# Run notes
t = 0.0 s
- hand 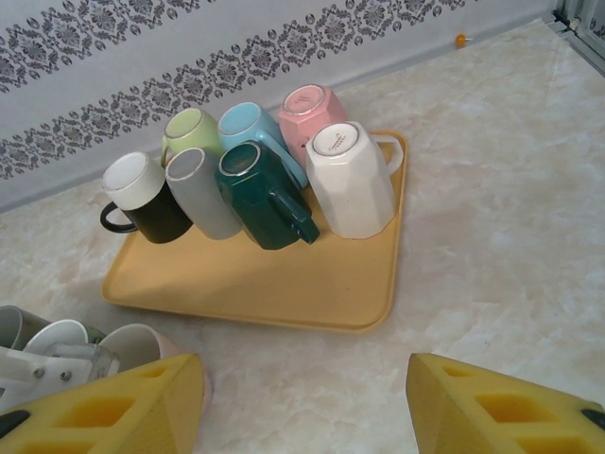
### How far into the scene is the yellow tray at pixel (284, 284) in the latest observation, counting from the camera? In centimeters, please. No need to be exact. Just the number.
41

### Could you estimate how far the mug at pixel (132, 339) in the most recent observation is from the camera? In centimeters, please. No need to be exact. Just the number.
33

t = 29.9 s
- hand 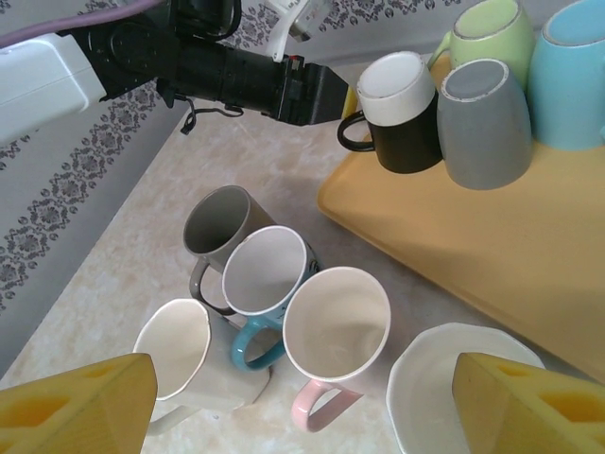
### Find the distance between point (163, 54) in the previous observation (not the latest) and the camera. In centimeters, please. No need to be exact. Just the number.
55

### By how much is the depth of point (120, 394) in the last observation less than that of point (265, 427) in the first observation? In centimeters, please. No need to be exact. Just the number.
26

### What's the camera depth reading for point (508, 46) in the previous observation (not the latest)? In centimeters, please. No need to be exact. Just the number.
51

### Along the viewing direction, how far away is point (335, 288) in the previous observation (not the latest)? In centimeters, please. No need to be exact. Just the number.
39

